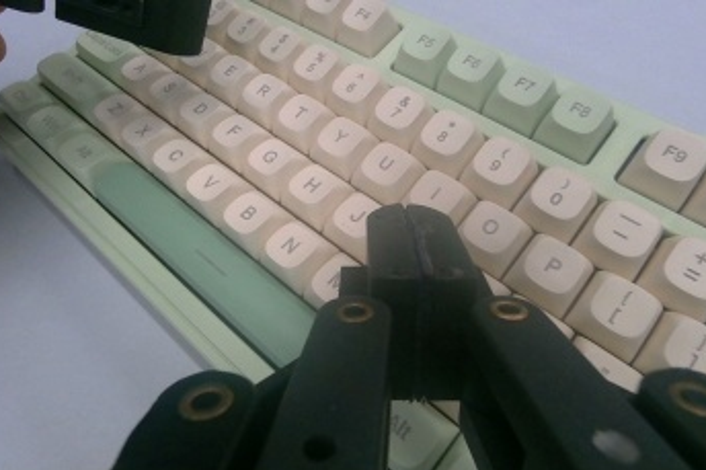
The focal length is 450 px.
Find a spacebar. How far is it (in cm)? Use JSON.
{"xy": [269, 315], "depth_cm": 12.2}
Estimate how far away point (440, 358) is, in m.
0.078
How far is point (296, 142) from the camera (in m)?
0.149
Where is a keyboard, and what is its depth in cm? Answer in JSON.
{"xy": [218, 159], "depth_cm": 15.4}
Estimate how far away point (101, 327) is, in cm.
15.4
